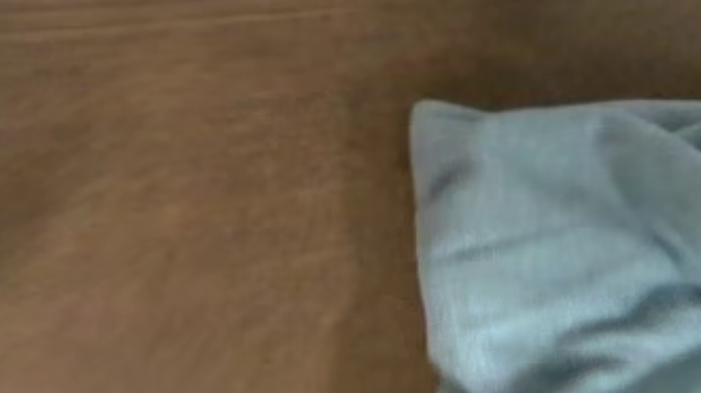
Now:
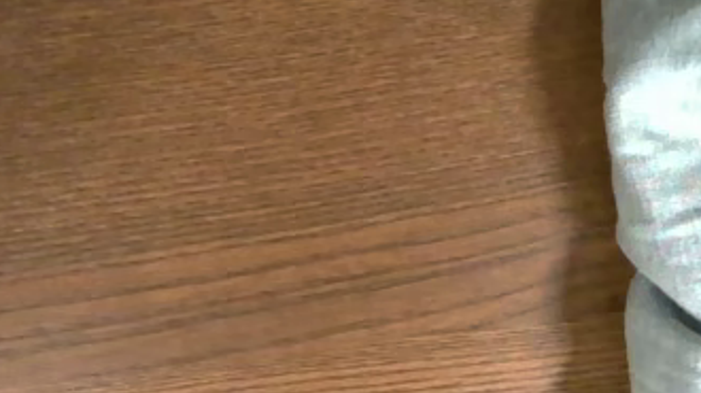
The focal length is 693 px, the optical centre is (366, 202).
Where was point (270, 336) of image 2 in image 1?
out of view
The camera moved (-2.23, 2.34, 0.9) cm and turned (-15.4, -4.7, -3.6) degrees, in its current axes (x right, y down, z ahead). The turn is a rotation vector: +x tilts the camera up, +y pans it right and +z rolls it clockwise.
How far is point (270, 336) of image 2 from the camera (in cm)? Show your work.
In image 1: out of view, so can't triangulate
Depth by eye ≈ 18.9 cm
